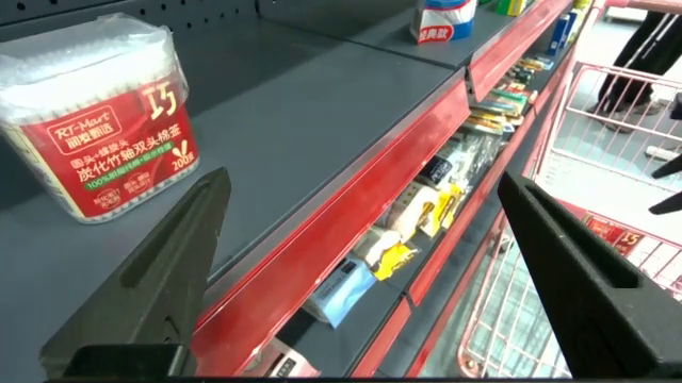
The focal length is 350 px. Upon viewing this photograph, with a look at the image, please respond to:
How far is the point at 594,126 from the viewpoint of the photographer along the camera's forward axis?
197.0cm

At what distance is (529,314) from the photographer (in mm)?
1148

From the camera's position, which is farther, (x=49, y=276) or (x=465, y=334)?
(x=465, y=334)

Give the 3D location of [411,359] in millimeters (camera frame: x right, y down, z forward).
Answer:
(199, 440, 969)

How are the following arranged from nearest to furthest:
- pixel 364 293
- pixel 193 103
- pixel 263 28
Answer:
pixel 193 103, pixel 263 28, pixel 364 293

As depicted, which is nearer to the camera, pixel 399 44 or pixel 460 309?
pixel 399 44

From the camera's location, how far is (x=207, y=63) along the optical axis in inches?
14.86

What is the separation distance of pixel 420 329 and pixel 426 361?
108mm

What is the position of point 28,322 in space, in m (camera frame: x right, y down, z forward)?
(-0.149, 0.058, 0.167)

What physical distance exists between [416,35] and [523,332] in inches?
41.67

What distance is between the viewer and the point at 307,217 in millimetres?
206

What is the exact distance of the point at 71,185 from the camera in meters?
0.18

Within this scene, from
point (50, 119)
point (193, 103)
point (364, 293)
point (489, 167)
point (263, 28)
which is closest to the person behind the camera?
point (50, 119)

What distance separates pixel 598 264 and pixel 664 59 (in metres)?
2.36

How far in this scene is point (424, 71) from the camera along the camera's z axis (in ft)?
1.14

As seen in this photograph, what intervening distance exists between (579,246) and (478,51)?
33.2cm

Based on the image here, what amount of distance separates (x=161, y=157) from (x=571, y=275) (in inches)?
8.24

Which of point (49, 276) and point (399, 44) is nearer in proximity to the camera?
point (49, 276)

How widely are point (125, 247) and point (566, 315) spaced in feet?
0.67

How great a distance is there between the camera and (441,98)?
0.32m

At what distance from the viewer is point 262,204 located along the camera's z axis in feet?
0.69

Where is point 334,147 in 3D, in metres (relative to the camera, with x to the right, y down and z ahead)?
(-0.004, -0.038, 0.251)

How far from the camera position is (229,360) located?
17.6 centimetres
